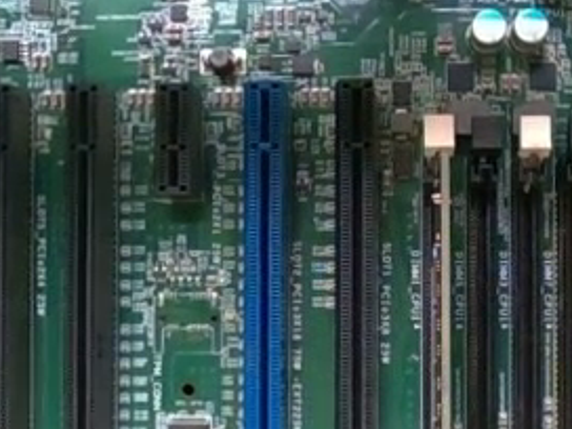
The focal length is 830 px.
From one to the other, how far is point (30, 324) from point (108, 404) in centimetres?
2.7

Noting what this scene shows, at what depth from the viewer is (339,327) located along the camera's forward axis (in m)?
0.19

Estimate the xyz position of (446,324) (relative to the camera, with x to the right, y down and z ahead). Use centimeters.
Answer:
(3.6, 2.5, 18.1)

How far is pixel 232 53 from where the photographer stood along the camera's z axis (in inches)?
7.81

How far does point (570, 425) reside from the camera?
0.588ft

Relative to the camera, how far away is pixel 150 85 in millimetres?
202

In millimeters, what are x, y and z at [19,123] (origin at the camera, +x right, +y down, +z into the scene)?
(-61, -21, 200)

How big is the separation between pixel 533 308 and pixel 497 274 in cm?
1.1

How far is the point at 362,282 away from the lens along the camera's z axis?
18.7 centimetres

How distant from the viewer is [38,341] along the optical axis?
0.654 ft

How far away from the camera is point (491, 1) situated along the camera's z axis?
7.56 inches

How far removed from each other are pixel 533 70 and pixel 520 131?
0.03 meters

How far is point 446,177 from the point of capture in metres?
0.17

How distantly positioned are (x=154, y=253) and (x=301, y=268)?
0.114 ft

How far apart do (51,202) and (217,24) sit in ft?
0.19

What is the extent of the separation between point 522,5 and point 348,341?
0.288ft

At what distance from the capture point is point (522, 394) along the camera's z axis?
0.594 feet

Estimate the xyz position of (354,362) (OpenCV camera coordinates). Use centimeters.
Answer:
(1.6, 3.4, 18.5)
